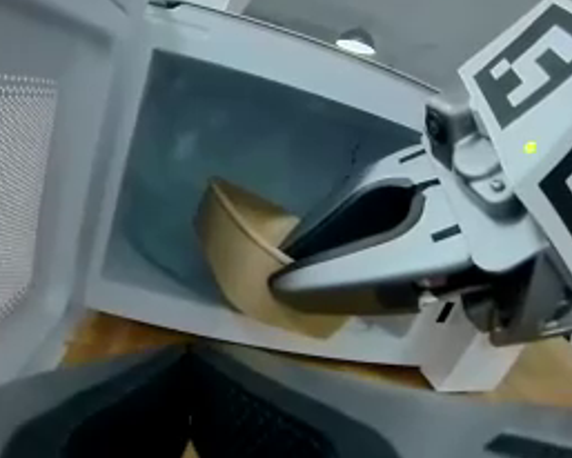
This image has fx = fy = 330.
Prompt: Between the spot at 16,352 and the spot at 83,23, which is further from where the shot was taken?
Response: The spot at 16,352.

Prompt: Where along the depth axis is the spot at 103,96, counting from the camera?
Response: 13.7 centimeters.

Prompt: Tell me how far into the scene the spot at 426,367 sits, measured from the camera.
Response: 34.2 centimeters.

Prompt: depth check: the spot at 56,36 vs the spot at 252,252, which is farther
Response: The spot at 252,252.

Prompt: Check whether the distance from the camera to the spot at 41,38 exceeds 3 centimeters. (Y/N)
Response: Y.

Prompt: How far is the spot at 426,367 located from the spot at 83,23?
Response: 39.4 centimeters.

